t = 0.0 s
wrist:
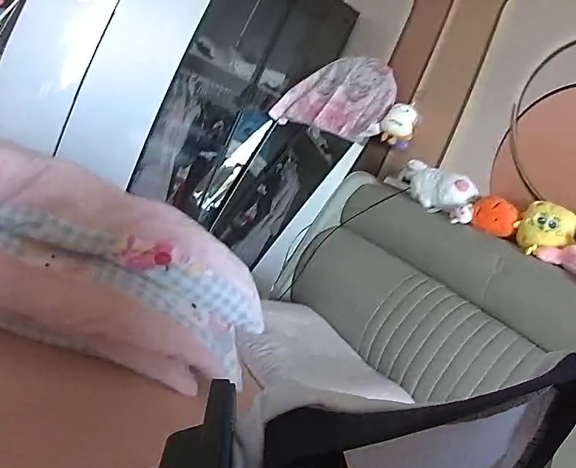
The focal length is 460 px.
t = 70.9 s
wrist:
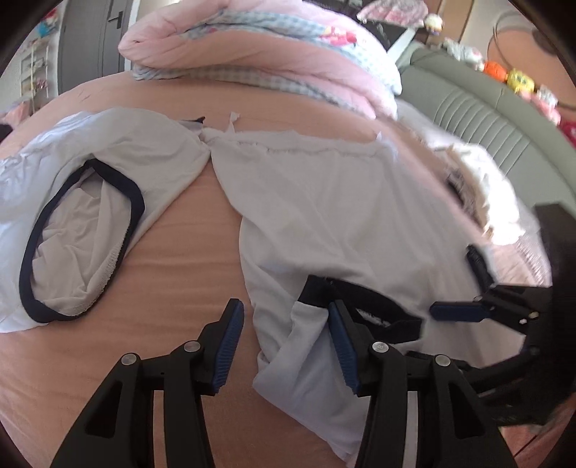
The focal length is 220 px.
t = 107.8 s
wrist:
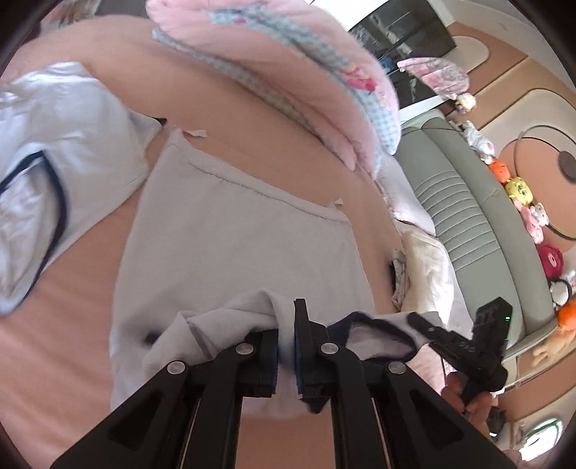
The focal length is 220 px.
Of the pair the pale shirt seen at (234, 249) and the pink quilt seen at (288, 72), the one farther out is the pink quilt.
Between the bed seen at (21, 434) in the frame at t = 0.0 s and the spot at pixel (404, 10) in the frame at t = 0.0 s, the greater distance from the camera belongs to the spot at pixel (404, 10) in the frame at t = 0.0 s.
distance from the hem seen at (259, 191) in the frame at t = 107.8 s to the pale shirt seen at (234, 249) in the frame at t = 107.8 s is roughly 0.12 m
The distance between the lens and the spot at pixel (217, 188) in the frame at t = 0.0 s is 2.32 m.
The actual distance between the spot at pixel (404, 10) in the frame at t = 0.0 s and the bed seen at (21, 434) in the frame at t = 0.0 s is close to 2.23 m.
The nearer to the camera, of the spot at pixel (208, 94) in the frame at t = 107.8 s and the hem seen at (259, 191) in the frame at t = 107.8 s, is the hem seen at (259, 191) in the frame at t = 107.8 s.
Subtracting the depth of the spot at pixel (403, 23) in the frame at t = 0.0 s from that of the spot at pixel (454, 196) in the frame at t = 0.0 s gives -0.58 m.
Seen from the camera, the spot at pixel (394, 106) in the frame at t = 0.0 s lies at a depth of 1.74 m.
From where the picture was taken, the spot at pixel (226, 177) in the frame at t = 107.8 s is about 0.30 m away.
